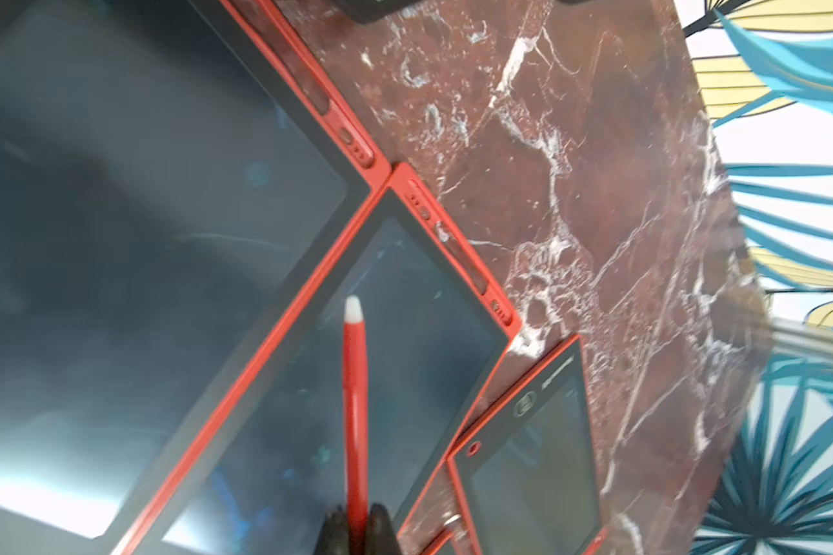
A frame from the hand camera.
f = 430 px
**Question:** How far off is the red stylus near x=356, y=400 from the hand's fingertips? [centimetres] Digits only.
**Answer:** 3

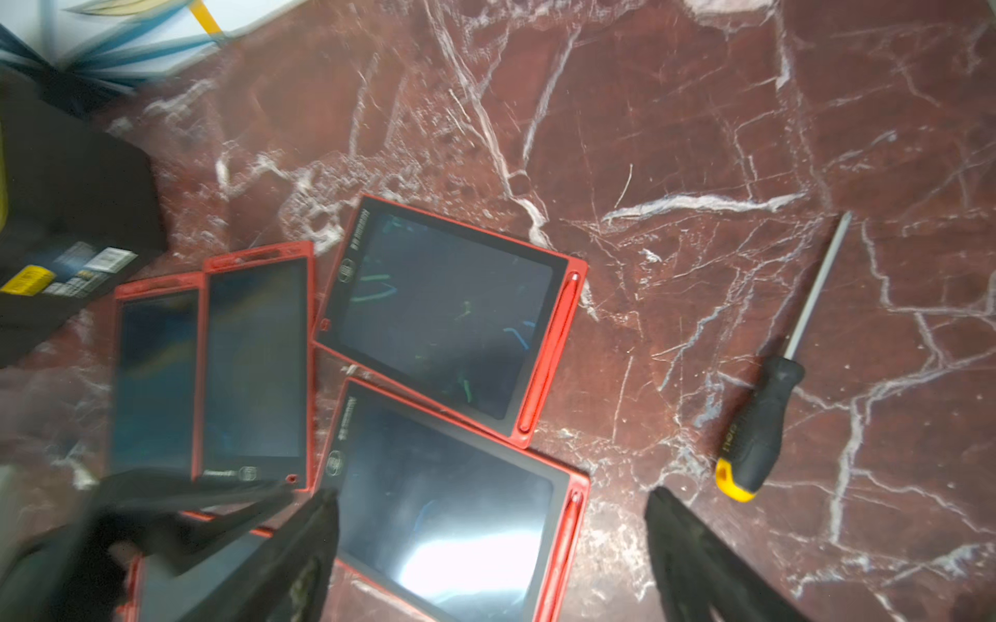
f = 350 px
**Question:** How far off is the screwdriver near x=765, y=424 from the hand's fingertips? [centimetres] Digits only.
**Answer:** 20

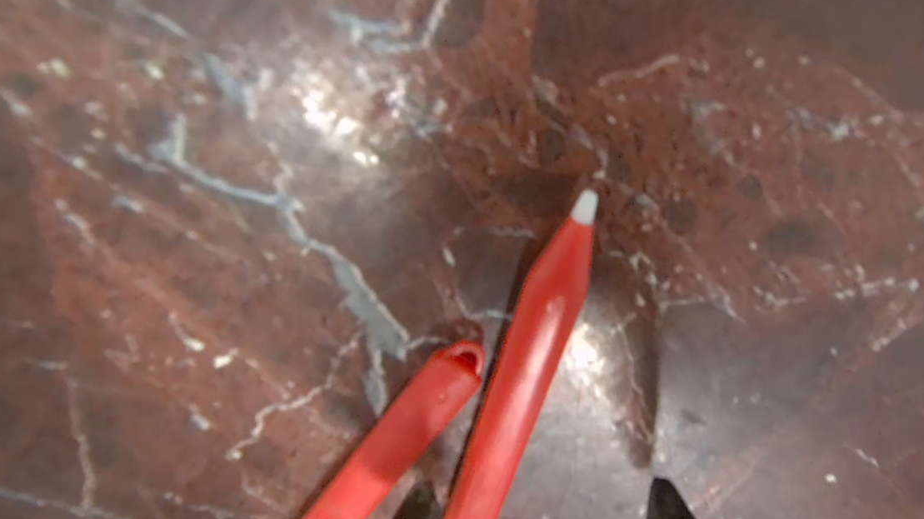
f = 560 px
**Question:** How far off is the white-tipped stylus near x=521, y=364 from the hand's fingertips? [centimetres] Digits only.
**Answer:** 3

